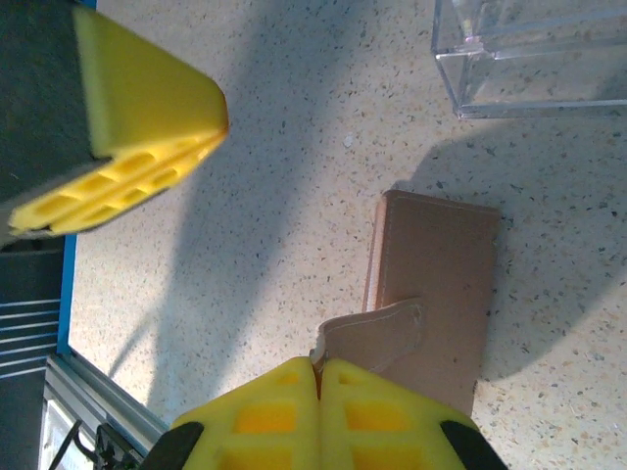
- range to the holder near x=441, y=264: 15.8 cm
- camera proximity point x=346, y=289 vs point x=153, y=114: Point x=153, y=114
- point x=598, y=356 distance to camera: 17.1 cm
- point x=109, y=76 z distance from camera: 8.7 cm
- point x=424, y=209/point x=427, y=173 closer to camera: Point x=424, y=209
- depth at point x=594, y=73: 17.4 cm
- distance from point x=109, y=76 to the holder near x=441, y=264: 13.1 cm
